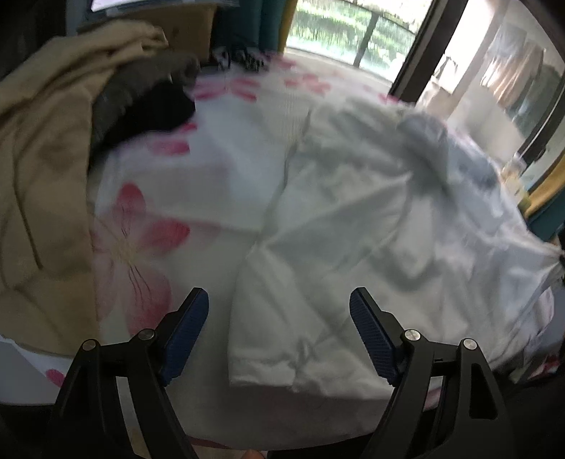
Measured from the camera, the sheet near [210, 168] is 17.1 cm away.
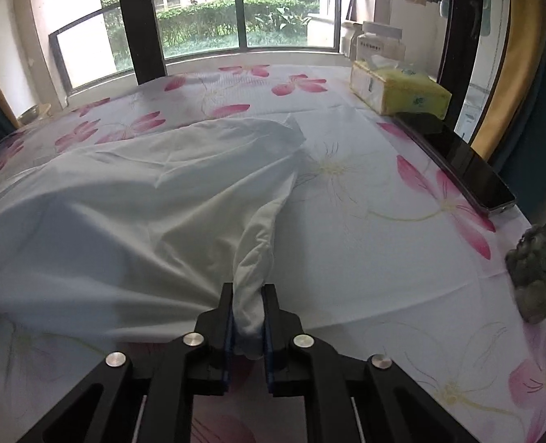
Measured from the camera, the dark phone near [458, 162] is 20.0 cm away.
